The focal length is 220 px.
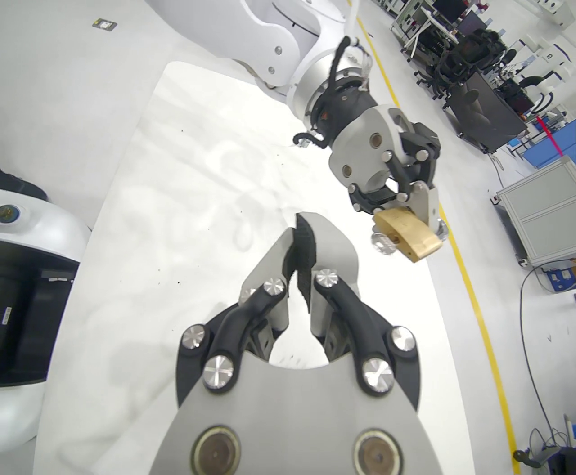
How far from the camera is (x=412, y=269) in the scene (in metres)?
0.454

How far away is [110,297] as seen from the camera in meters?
0.236

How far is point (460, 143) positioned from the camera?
10.763 feet

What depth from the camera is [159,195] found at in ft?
1.025

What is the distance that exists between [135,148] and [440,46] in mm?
5613

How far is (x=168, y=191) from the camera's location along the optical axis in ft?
1.054

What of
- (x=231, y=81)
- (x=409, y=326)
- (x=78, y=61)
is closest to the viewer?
(x=409, y=326)

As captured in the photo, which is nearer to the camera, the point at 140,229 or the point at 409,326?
the point at 140,229

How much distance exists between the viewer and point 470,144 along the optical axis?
11.478 ft

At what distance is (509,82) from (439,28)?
154.6cm

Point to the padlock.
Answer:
(410, 235)

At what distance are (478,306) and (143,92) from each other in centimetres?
289.6

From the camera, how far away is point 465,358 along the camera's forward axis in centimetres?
135.0

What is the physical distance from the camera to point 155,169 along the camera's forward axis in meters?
0.330

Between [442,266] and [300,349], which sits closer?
[300,349]

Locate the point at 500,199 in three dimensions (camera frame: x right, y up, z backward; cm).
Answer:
(274.2, 35.3, -272.5)

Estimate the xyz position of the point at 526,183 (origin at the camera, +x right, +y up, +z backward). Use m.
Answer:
(2.812, 0.524, -2.426)

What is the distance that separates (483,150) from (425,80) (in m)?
1.619
